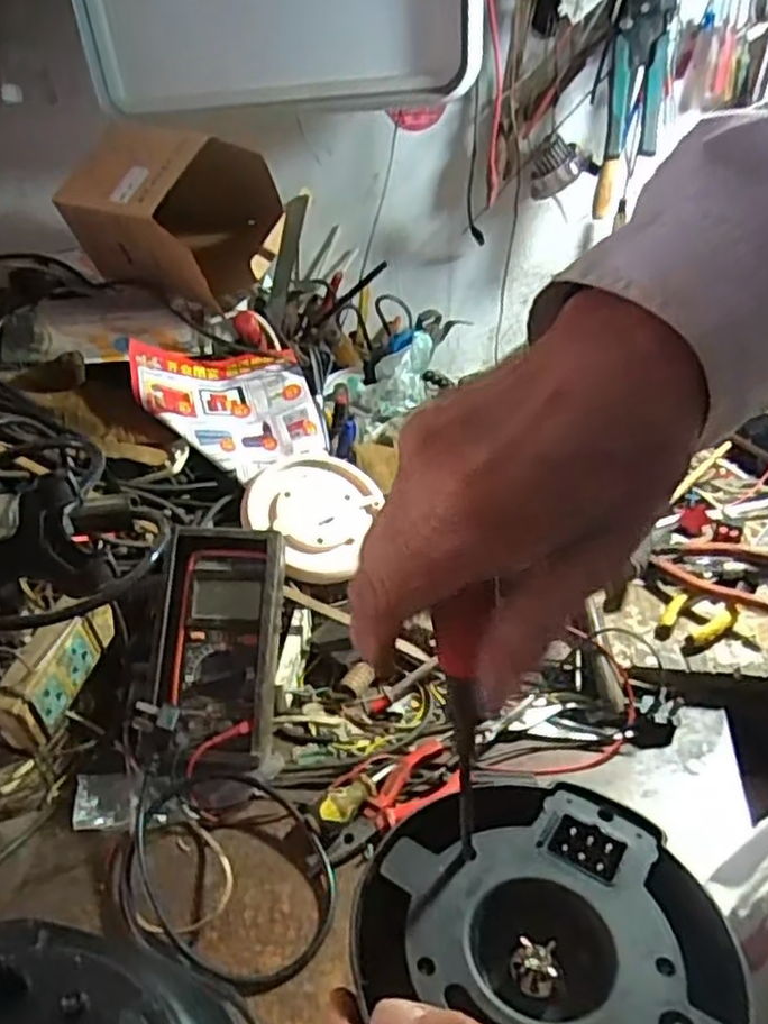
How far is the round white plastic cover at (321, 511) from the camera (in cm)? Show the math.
Edge pixels: (240, 505), (383, 504)
True size ≈ 14.9 cm
Size in the image = √((383 − 240)² + (505 − 504)²) = 143 px
Focal length ≈ 780 px
Distance from the camera = focal length × true size ÷ size in the image = 780 × 14.9 ÷ 143 = 81.3 cm
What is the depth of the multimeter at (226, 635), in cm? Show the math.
Edge pixels: (230, 528), (209, 769)
True size ≈ 20.8 cm
Size in the image = √((230 − 209)² + (769 − 528)²) = 242 px
Distance from the camera = focal length × true size ÷ size in the image = 780 × 20.8 ÷ 242 = 67.0 cm
